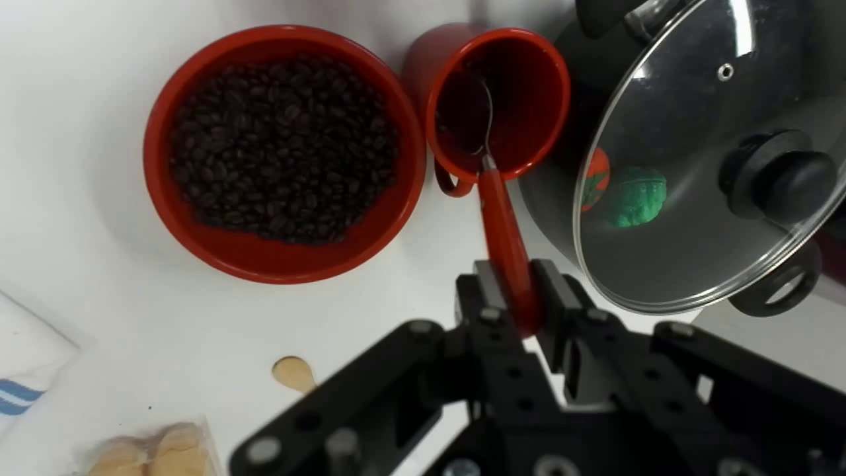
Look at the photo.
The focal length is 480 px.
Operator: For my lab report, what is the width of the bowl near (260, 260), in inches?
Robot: It measures about 6.1 in.
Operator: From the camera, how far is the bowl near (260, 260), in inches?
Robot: 12.1 in or so.
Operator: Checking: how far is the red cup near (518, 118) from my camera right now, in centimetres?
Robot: That's 29.8 cm.
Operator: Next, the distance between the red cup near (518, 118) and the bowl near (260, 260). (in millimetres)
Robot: Looks like 185 mm.
